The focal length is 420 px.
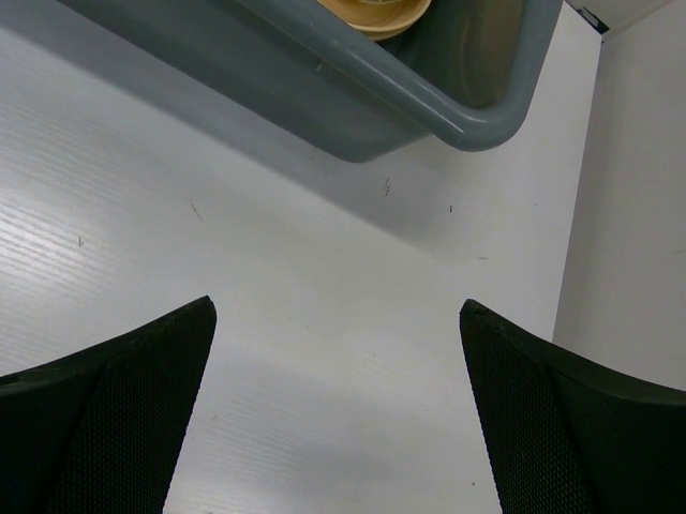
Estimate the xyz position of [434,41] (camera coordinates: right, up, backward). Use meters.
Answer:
(0.073, 0.190, -0.372)

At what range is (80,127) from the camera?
0.266 m

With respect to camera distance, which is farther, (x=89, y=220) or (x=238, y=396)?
(x=238, y=396)

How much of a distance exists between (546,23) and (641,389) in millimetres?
254

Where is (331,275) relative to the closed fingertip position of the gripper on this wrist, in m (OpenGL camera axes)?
(-0.010, 0.002, -0.180)

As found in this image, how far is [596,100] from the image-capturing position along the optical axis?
20.56 inches

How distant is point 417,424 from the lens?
13.62 inches

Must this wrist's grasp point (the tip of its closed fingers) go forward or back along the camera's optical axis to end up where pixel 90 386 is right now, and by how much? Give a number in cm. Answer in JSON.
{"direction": "back", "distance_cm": 6.9}

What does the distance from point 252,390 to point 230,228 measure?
115mm

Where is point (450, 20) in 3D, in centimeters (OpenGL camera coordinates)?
(8.5, 20.1, -35.9)

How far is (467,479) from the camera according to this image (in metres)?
0.360

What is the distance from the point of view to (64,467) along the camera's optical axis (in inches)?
2.89

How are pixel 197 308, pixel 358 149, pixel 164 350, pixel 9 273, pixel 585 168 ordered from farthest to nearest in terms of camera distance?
pixel 585 168 > pixel 358 149 > pixel 9 273 > pixel 197 308 > pixel 164 350

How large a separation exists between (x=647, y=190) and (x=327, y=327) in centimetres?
36.6

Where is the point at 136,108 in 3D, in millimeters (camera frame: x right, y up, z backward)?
(-146, 98, -282)

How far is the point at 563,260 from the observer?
452 mm

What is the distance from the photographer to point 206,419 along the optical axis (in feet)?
0.905

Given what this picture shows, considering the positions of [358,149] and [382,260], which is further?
[382,260]

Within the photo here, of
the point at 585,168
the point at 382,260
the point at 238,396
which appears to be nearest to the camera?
the point at 238,396

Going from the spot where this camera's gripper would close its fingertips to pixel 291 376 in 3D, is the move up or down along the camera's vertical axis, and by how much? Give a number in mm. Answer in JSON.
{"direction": "down", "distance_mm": 70}

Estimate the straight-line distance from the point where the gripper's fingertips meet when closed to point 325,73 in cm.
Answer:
14.4

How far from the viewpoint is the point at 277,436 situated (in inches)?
11.60

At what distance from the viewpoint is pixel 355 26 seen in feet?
1.048

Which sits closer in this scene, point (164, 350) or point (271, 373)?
point (164, 350)

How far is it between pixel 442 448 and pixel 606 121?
16.88 inches

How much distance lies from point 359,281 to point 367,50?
18.6 cm
